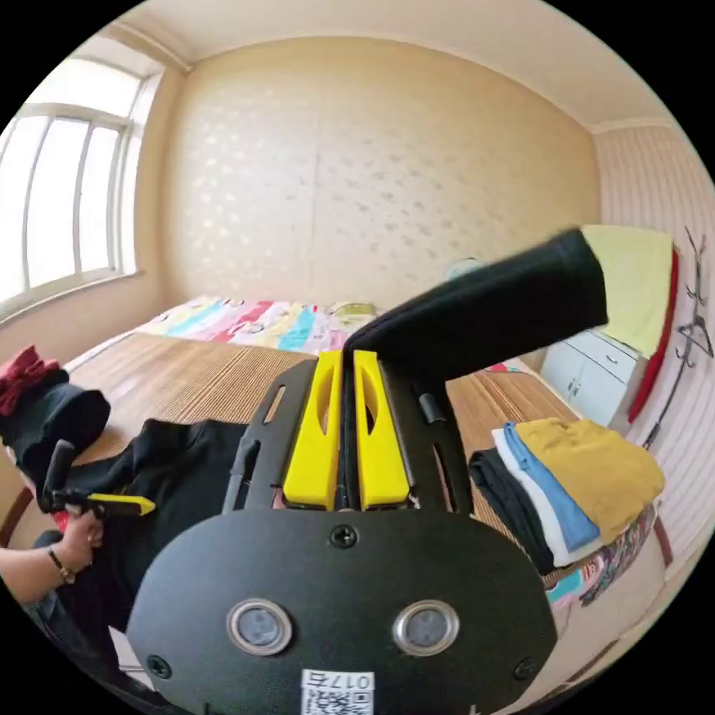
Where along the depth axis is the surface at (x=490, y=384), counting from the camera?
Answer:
93 cm
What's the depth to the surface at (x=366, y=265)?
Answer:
171 cm
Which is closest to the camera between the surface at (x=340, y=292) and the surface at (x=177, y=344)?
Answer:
The surface at (x=177, y=344)
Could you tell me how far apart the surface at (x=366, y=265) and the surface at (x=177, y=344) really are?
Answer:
141 cm
